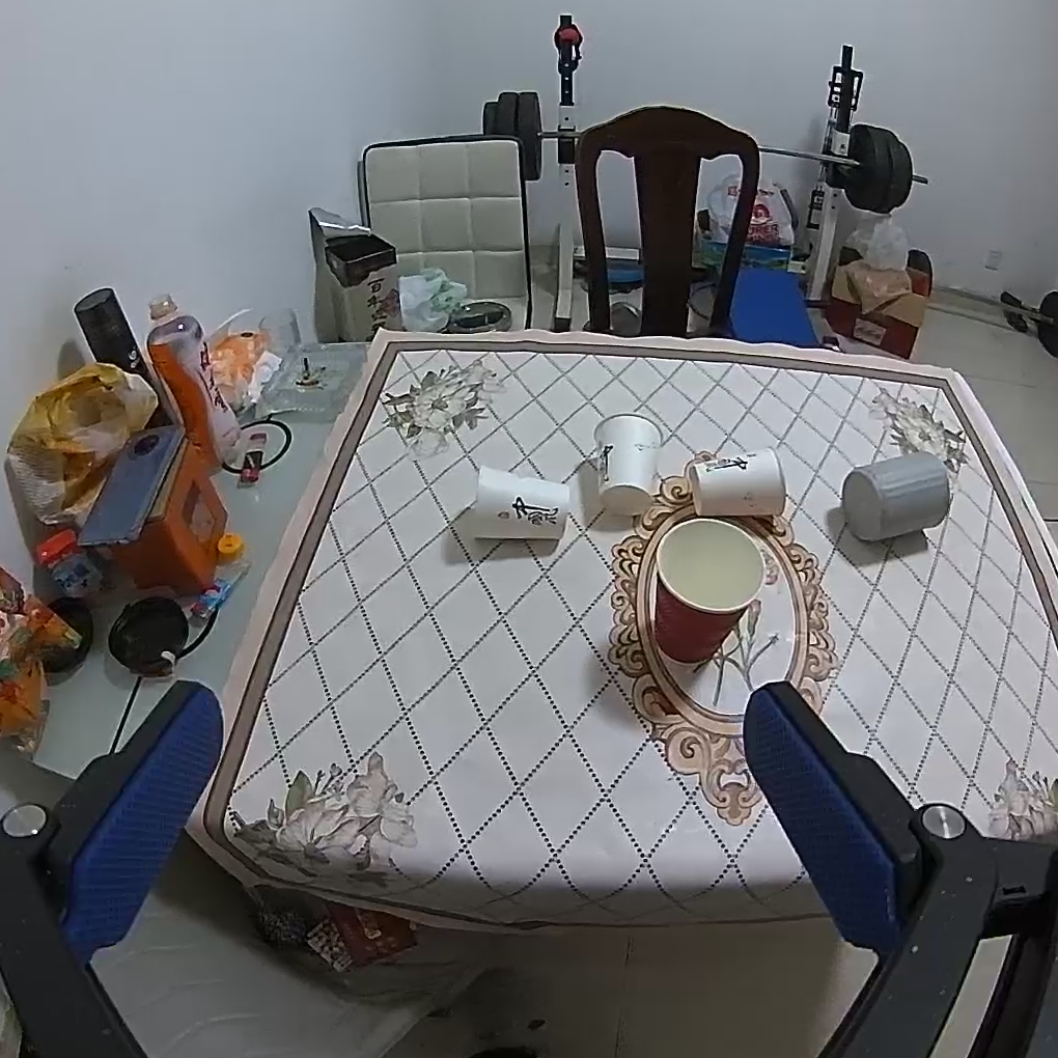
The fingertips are 38.5 cm off the table.
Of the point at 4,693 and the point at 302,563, the point at 4,693 is higher.
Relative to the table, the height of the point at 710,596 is 10.7 cm.
